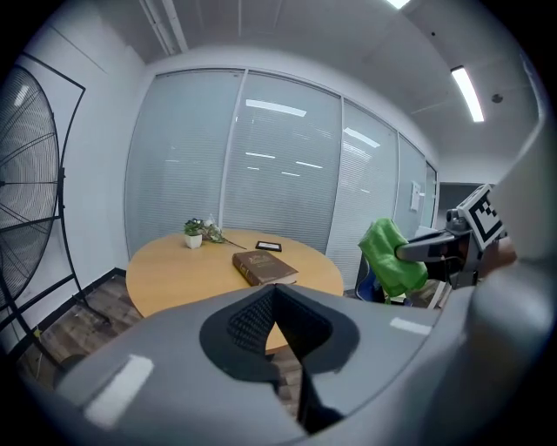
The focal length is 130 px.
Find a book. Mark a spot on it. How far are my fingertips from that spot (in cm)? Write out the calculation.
Where the fingertips would meet: at (285, 281), depth ≈ 11.0 cm
Book: at (263, 266), depth ≈ 44.3 cm
Forward = object depth − fingertip depth = 44.3 − 11.0 = 33.3 cm
Right of the fingertips ≈ -5.5 cm
Down from the fingertips ≈ 10.8 cm
Total distance = √(forward² + right² + down²) = √(33.3² + (-5.5)² + 10.8²) = 35.4 cm
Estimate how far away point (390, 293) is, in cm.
18.7
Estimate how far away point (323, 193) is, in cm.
124.3
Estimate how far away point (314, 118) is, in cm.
110.5
